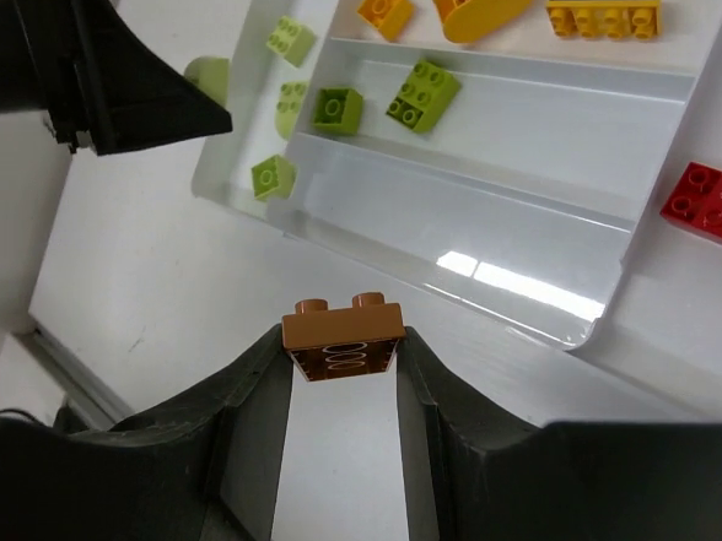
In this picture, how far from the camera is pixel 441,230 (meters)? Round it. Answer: 0.35 meters
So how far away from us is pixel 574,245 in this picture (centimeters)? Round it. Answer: 30 centimeters
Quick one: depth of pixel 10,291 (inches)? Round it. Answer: 27 inches
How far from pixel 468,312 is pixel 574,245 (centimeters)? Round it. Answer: 8 centimeters
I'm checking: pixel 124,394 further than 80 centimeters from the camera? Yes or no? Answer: no
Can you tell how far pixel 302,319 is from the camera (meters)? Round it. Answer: 0.13 meters
